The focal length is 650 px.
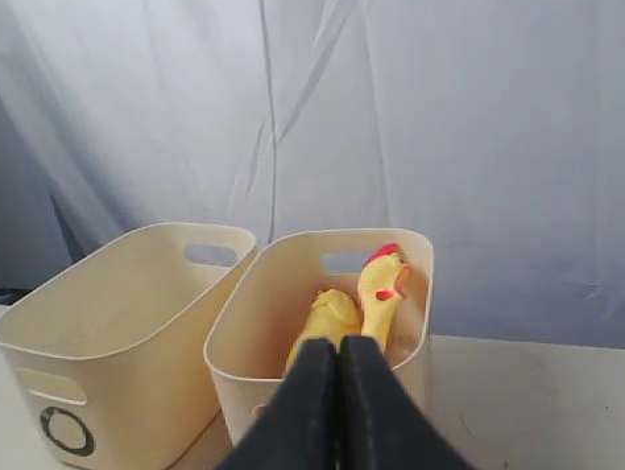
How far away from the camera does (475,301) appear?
87.2cm

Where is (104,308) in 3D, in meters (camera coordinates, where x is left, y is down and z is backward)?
(0.233, 0.082, -0.746)

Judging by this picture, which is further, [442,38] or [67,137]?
[67,137]

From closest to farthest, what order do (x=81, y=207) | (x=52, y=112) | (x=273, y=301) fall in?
1. (x=273, y=301)
2. (x=52, y=112)
3. (x=81, y=207)

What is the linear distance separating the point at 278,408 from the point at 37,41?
1.01 m

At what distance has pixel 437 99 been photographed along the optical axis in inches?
29.86

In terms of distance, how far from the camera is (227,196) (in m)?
0.96

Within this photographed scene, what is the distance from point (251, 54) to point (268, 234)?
0.871 ft

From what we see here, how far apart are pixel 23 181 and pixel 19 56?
0.28m

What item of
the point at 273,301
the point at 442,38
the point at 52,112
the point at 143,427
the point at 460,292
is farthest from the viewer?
the point at 52,112

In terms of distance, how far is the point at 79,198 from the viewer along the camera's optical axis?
1139 mm

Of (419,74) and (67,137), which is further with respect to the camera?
(67,137)

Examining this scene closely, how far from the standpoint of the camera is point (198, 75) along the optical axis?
2.875 ft

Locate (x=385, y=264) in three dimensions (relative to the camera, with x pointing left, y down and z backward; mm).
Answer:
(-75, 30, -662)

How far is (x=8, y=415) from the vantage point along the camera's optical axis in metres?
0.73

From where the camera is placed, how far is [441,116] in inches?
30.20

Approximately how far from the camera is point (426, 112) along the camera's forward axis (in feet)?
2.53

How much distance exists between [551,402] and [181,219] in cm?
61.3

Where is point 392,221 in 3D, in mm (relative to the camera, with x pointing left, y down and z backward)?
(-107, -19, -863)

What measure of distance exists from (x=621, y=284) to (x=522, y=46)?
312 millimetres

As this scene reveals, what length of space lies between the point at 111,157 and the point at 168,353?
1.738 ft

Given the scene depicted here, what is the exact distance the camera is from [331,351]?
0.11 m

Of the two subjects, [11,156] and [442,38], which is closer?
[442,38]
